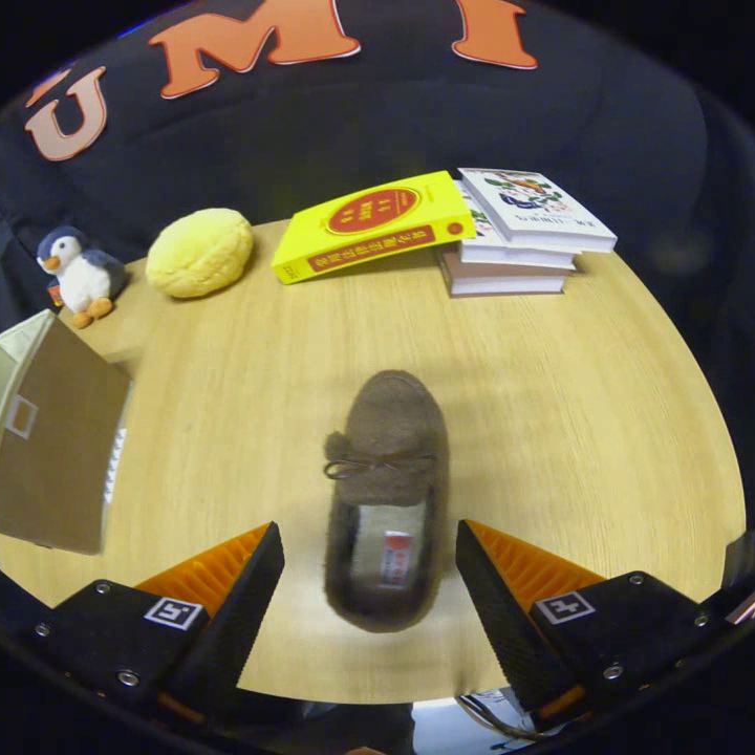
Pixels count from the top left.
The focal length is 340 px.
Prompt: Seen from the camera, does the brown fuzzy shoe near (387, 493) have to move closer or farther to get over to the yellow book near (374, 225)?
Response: farther

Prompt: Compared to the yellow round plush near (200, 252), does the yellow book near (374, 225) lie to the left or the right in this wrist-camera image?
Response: right

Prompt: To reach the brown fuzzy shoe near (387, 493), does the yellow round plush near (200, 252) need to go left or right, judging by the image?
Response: right

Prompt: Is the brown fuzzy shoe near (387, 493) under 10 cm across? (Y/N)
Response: Y

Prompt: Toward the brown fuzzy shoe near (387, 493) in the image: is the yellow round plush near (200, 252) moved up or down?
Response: down

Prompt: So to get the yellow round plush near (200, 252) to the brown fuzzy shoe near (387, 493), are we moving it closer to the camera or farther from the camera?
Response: closer

